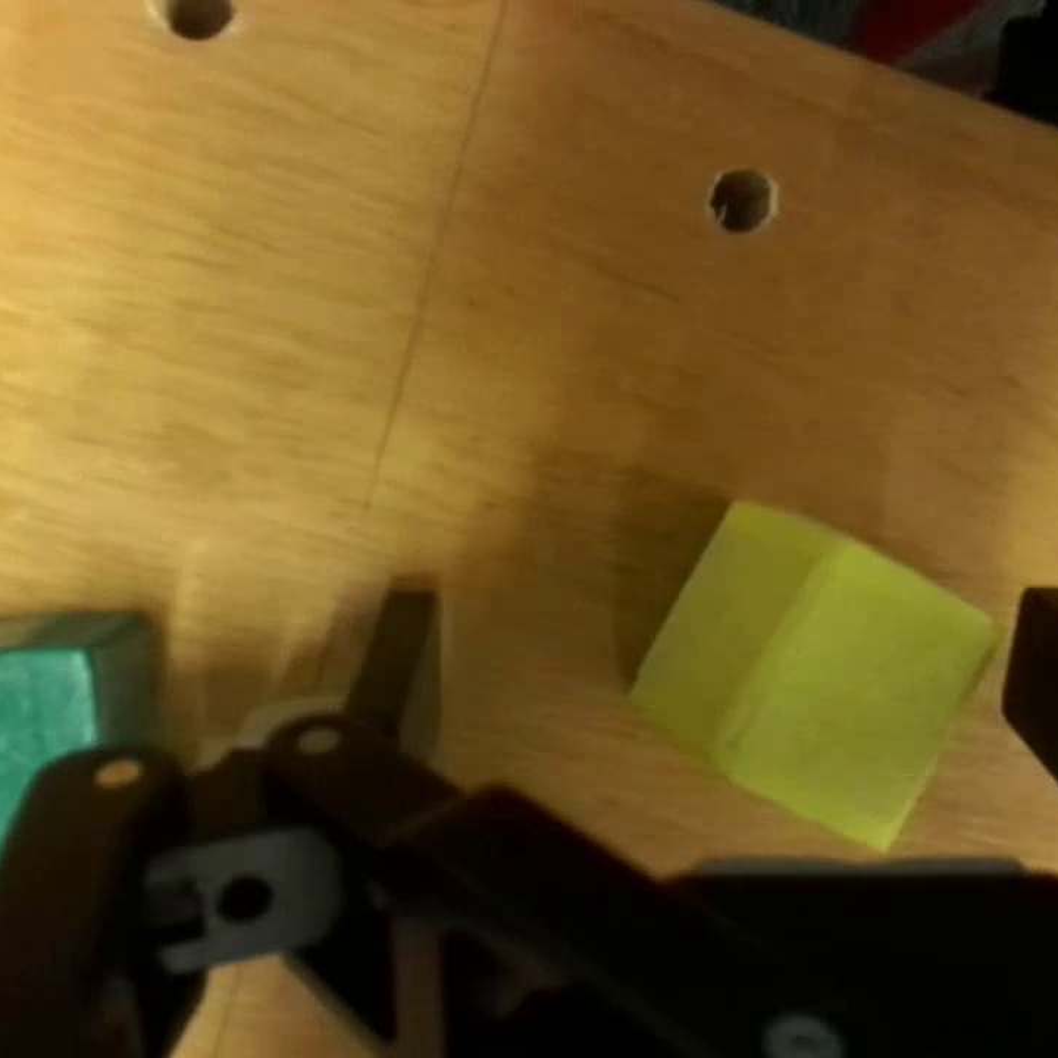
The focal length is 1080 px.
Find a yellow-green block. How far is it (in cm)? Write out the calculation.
Location: (814, 663)
Endpoints: (676, 601), (946, 738)
Size in the image = √((946 − 676)² + (738 − 601)²) = 303 px
True size ≈ 4.1 cm
Distance = focal length × true size / size in the image = 1080 × 4.1 / 303 = 14.6 cm
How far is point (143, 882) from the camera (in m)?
0.094
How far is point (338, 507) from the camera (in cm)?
15.5
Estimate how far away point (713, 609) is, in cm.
15.1
